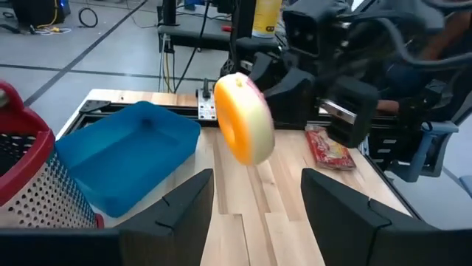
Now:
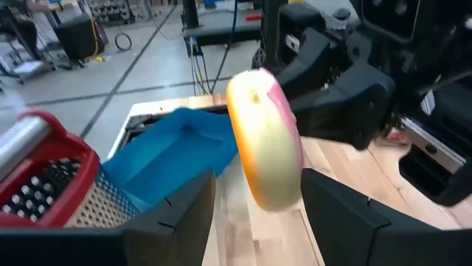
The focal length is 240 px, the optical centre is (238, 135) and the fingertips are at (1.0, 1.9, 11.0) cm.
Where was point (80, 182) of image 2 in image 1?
[32, 159]
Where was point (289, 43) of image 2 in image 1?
[243, 65]
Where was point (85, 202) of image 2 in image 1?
[33, 180]
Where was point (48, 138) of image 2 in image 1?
[2, 110]
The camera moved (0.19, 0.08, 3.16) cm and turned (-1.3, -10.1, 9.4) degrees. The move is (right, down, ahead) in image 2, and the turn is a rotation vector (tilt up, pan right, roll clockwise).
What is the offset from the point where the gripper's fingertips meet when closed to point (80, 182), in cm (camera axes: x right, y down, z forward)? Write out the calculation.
Match in image 1: (32, 159)
Lens distortion: small
Corrected for the turn = (32, 159) rotated by (1.3, 10.1, -9.4) degrees = (102, 177)
Disparity in x = 102 - 80 = 22 px
Pixels from centre = 102 - 238 = -136 px
Depth = (focal length * move right - pixels from centre * move ahead) / disparity = (240 * 0.19 - (-136) * 3.16) / 22 = (45.6 - (-429.76)) / 22 = 475.36 / 22 = 21.6 cm
Right of the camera ~ -14.4 cm
Down from the camera ~ 4.3 cm
From the fingertips = (right, down, depth) - fingertips = (-14.4, 4.3, 21.6) - (1.0, 1.9, 11.0) = (-15.4, 2.4, 10.6) cm
Is that point where the fingertips would close? no
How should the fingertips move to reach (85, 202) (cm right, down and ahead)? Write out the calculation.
Match in image 1: (33, 180)
Lens distortion: small
Corrected for the turn = (33, 180) rotated by (1.3, 10.1, -9.4) degrees = (106, 195)
Disparity in x = 106 - 85 = 21 px
Pixels from centre = 106 - 238 = -132 px
Depth = (focal length * move right - pixels from centre * move ahead) / disparity = (240 * 0.19 - (-132) * 3.16) / 21 = (45.6 - (-417.12)) / 21 = 462.72 / 21 = 22.0 cm
Right of the camera ~ -14.2 cm
Down from the camera ~ 6.3 cm
From the fingertips = (right, down, depth) - fingertips = (-14.2, 6.3, 22.0) - (1.0, 1.9, 11.0) = (-15.2, 4.4, 11.0) cm
Is that point where the fingertips would close? no
